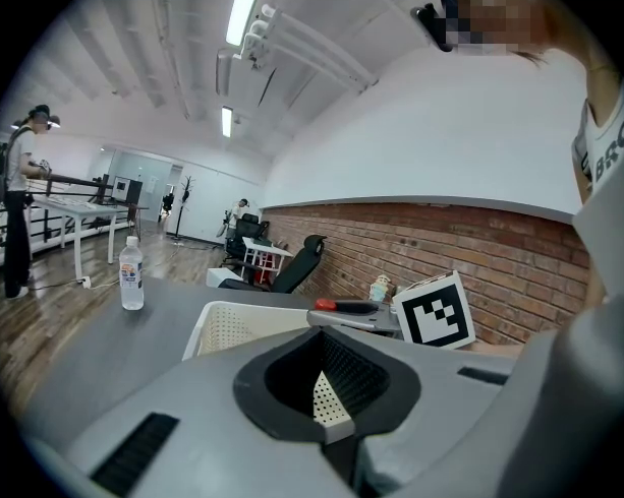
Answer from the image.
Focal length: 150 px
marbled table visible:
no
